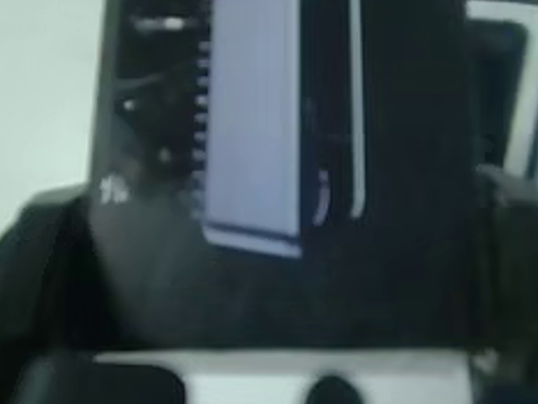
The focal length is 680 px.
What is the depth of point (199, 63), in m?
0.104
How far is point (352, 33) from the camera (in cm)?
10.3
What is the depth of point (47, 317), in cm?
8.4
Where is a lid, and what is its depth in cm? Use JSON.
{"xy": [285, 15], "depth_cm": 10.4}
